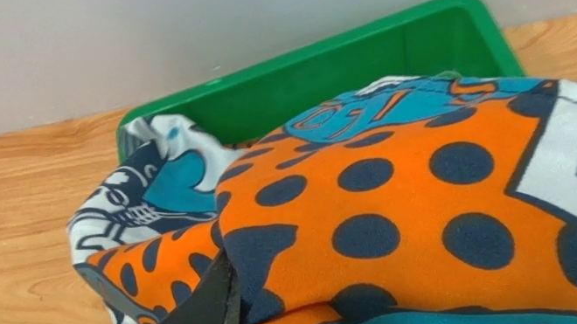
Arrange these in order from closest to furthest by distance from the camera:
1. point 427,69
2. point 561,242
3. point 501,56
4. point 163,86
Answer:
point 561,242
point 501,56
point 427,69
point 163,86

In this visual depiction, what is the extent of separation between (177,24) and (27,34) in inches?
4.10

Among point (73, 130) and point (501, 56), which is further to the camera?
point (73, 130)

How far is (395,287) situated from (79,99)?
0.409 m

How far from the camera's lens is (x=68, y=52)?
406mm

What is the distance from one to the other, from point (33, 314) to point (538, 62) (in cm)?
39.6

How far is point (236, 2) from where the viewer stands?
0.380 meters

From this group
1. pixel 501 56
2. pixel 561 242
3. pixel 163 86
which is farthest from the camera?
pixel 163 86

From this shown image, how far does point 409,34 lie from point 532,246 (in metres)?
0.296

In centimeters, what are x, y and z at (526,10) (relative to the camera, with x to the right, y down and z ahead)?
(16.4, -10.4, 40.7)

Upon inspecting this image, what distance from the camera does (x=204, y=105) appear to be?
38.1 cm

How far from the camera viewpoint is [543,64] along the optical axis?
399 mm

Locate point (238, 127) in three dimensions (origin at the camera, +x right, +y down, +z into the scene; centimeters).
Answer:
(-3.6, -2.4, 40.0)

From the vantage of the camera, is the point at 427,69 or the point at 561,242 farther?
the point at 427,69

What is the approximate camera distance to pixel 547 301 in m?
0.093

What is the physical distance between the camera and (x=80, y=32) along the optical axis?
39.1 cm

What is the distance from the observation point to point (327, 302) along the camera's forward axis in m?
0.096

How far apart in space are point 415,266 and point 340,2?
317 mm

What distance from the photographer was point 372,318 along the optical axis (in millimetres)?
95

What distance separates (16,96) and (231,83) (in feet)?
0.626

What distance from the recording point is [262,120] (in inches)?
15.79

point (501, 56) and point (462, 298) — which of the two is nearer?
point (462, 298)

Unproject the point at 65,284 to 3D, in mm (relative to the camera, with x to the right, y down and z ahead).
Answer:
(-163, 89, 395)
